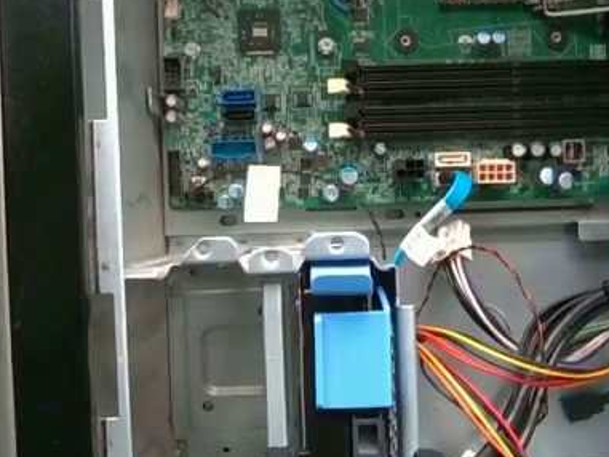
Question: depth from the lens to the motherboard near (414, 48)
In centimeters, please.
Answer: Around 30.7 cm.

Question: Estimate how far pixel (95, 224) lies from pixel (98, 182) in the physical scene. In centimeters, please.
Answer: Around 1.0 cm.

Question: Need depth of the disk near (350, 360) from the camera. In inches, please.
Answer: Around 6.7 in.

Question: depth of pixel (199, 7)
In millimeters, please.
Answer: Around 308 mm.

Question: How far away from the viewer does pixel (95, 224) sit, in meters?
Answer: Around 0.160 m.

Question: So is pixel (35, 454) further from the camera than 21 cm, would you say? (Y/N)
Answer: N.

